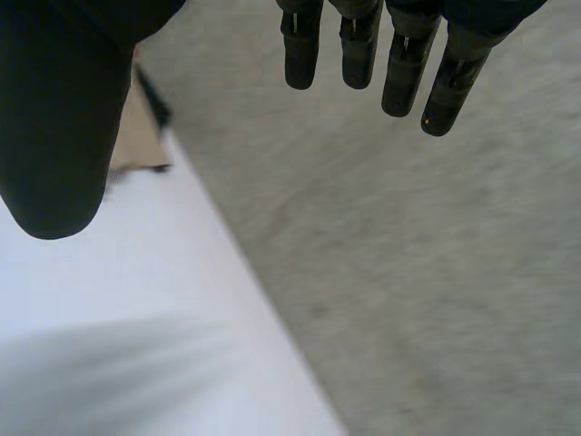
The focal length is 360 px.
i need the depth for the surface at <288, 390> 50.4 cm.
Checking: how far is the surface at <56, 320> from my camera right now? 27.1 cm.
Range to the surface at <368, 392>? 57.6 cm.
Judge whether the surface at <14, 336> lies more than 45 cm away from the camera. Nope.
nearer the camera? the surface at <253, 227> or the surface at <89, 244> The surface at <89, 244>.
